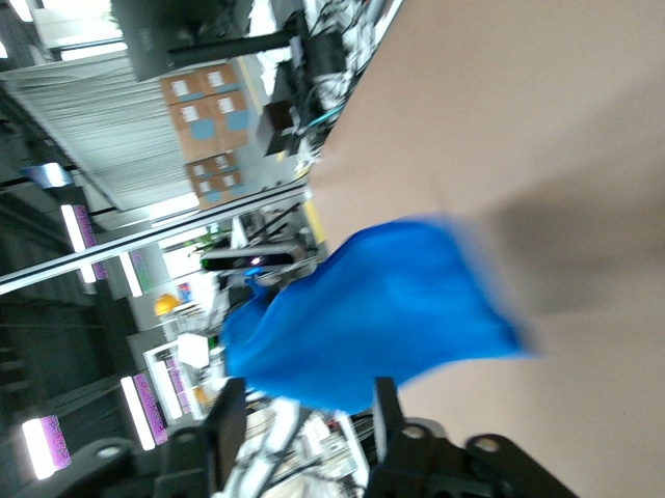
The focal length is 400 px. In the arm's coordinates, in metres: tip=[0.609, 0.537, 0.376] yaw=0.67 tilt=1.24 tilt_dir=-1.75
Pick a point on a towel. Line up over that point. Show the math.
Towel: at (374, 322)
Spot straight below the gripper: right of the image
Error right in the image ~ -0.073 m
Error up in the image ~ -0.090 m
Image right, in the arm's axes = (cos(yaw), sin(yaw)) = (cos(0.67), sin(0.67)) = (0.784, 0.621)
Image up, in the arm's axes = (-sin(yaw), cos(yaw)) = (-0.621, 0.784)
Move = error right * image right + error up * image up = -0.073 * (0.784, 0.621) + (-0.090) * (-0.621, 0.784) = (-0.001, -0.116) m
New position = tip + move = (0.609, 0.537) + (-0.001, -0.116) = (0.608, 0.421) m
Length of the move = sqrt((-0.001)**2 + (-0.116)**2) = 0.116 m
Lined up before moving (within 0.02 m)? 0.116 >= 0.02, so no
